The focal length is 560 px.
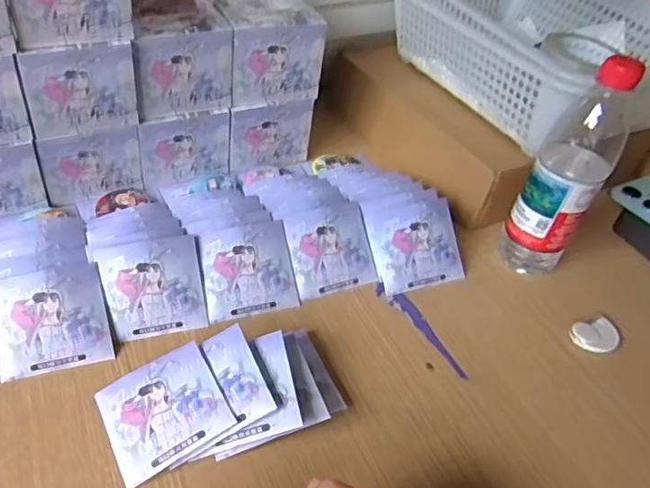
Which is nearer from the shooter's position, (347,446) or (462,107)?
(347,446)

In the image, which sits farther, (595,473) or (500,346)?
(500,346)

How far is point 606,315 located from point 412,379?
222 millimetres

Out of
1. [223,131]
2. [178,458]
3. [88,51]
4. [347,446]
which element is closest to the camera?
[178,458]

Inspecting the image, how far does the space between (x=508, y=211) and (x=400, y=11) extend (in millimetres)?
305

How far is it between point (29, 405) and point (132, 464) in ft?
0.343

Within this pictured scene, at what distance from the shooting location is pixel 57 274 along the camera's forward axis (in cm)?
45.3

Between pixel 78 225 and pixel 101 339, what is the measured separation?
0.134 meters

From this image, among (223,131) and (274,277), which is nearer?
(274,277)

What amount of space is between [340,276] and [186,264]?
156 mm

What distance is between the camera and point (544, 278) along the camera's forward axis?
0.627 metres

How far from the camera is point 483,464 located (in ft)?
1.496

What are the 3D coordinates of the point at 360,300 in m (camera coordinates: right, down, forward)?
(0.031, 0.057, 0.566)

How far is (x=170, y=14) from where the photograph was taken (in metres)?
0.582

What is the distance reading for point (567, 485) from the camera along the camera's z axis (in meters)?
0.455

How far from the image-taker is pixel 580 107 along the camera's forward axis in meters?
0.544

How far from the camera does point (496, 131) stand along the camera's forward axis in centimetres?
66.8

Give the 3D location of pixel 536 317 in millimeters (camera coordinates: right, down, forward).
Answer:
(203, 75, 588)

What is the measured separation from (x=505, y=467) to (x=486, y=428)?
0.110 feet

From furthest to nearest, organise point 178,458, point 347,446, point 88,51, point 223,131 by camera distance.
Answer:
point 223,131 → point 88,51 → point 347,446 → point 178,458

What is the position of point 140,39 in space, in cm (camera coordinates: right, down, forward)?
(-18.1, -19.7, 53.0)

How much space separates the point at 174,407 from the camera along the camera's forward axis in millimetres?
419

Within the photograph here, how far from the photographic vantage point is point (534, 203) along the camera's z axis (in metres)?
0.581
